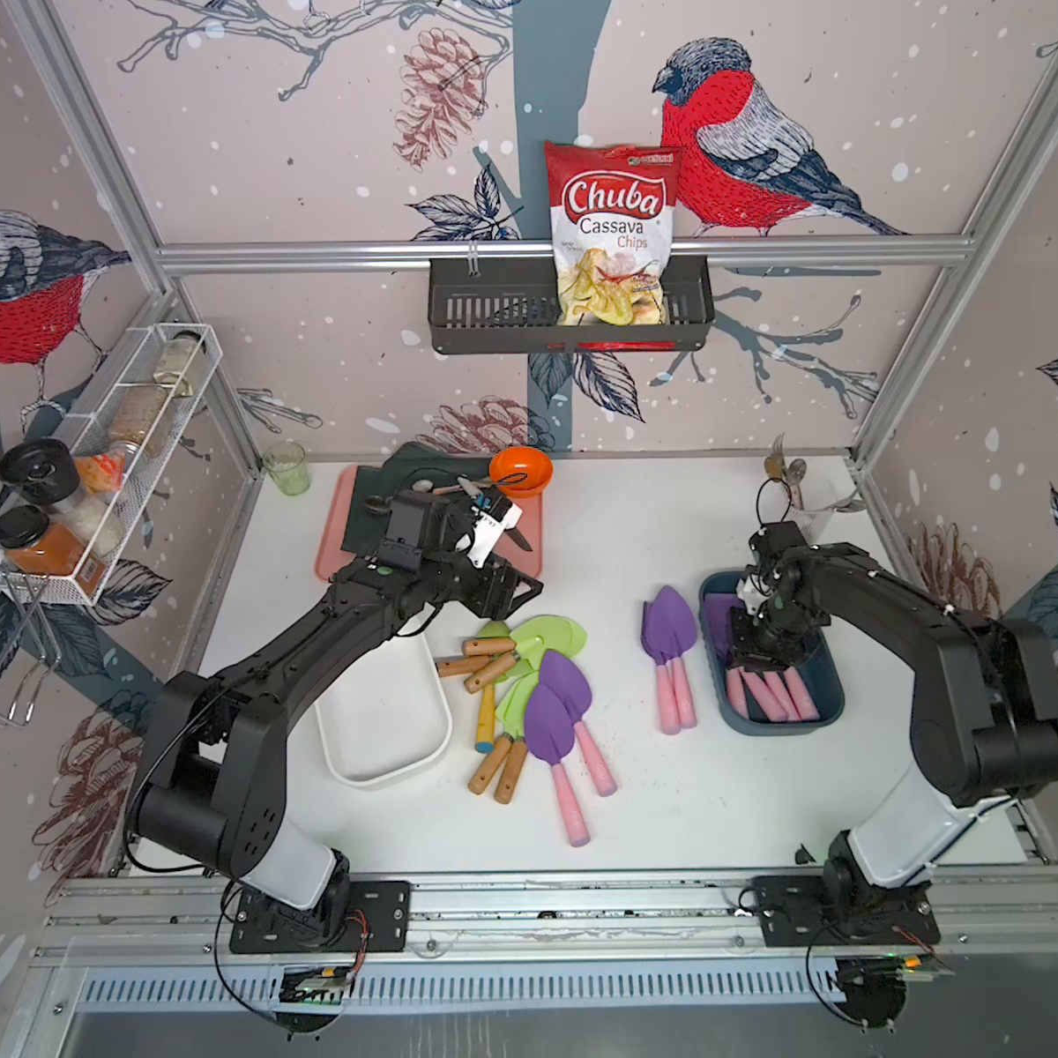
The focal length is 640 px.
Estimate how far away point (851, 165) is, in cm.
88.7
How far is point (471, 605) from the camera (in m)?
0.78
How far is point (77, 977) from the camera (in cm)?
72.1
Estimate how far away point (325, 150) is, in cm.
87.0
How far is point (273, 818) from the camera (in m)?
0.47
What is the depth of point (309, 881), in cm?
62.0
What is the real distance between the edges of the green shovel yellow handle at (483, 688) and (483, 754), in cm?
9.5
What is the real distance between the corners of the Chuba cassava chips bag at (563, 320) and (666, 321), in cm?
14.2
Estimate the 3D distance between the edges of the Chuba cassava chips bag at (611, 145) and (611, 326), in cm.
22.9
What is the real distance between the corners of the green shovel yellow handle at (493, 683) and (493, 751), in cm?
9.6
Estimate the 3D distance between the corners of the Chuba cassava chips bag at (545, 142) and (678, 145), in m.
0.17
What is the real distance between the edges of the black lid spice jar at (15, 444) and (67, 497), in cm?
7.5
